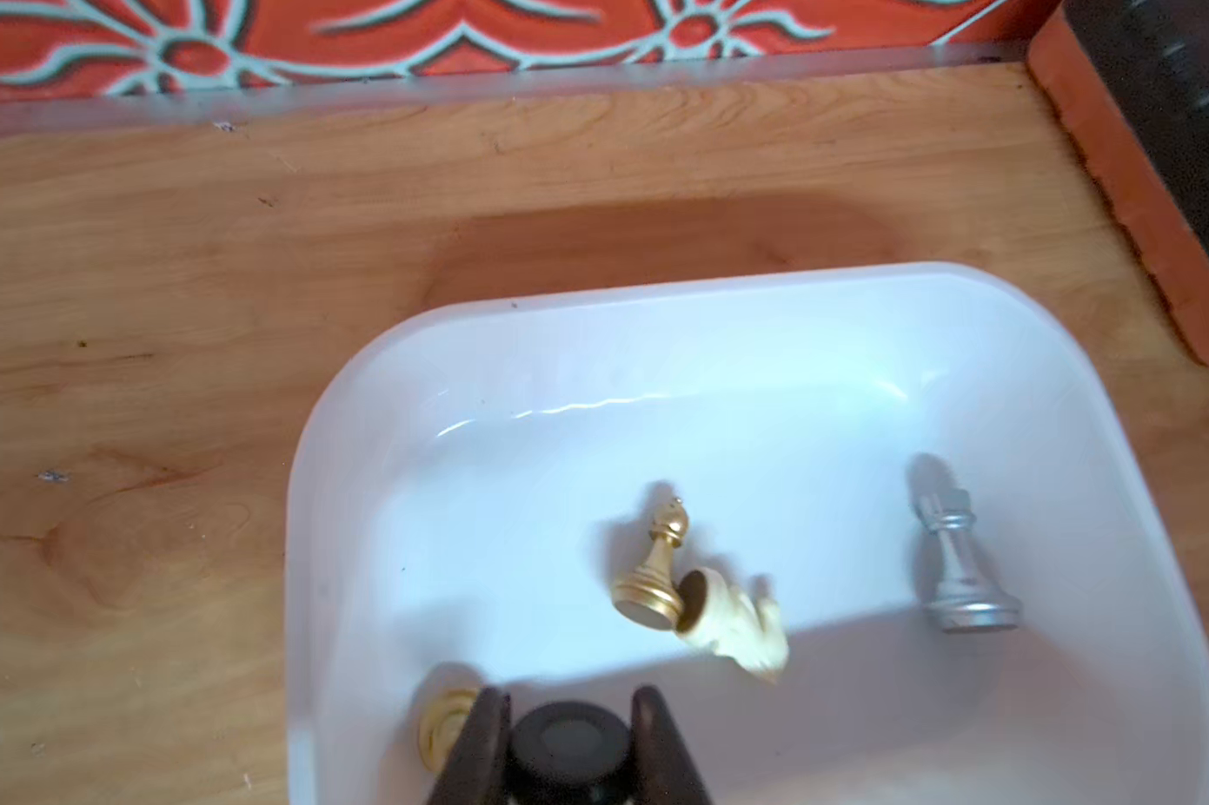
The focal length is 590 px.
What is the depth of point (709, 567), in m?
0.21
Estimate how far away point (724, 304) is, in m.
0.18
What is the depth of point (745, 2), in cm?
28.9
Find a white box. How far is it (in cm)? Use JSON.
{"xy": [302, 512], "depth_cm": 14.4}
